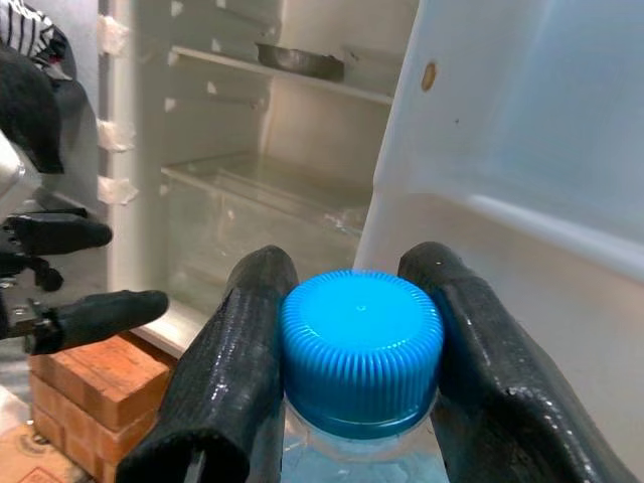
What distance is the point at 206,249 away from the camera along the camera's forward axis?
65.0 cm

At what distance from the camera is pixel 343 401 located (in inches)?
2.53

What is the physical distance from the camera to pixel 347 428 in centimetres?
6.6

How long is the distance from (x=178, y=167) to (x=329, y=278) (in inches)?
24.32

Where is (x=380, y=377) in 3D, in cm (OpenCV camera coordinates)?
(0.9, 2.1, 6.2)

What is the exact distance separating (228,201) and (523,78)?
0.452 metres

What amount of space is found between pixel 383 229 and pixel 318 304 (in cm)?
19.1

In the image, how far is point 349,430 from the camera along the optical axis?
66 millimetres

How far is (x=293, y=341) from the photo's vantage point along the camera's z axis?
0.222ft

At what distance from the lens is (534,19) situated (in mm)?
230

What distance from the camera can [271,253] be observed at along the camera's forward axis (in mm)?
90

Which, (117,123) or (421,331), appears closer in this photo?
(421,331)

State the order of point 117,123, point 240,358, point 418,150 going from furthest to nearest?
point 117,123, point 418,150, point 240,358

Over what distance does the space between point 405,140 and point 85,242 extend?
0.226 meters

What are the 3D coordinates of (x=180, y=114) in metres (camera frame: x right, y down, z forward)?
(-0.213, -0.191, 0.614)

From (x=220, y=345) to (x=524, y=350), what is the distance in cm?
4.6

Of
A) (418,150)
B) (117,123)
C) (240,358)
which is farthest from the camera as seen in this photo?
(117,123)

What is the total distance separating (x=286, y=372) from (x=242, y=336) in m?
0.012

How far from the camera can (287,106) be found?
0.805 m

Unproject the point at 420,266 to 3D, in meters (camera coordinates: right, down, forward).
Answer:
(0.022, 0.006, 0.088)

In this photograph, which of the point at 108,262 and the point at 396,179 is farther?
the point at 108,262

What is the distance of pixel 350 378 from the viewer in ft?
0.204

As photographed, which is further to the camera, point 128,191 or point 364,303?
point 128,191
